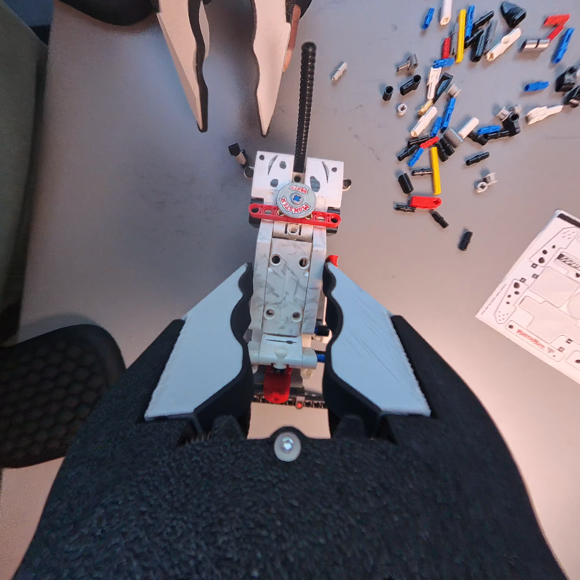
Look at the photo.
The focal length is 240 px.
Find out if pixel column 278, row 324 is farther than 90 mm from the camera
Yes.
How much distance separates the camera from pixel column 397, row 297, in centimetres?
21.8 cm.
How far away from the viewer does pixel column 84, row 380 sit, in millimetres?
243 mm.
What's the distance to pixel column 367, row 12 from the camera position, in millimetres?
215 mm.
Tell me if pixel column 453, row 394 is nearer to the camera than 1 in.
No.
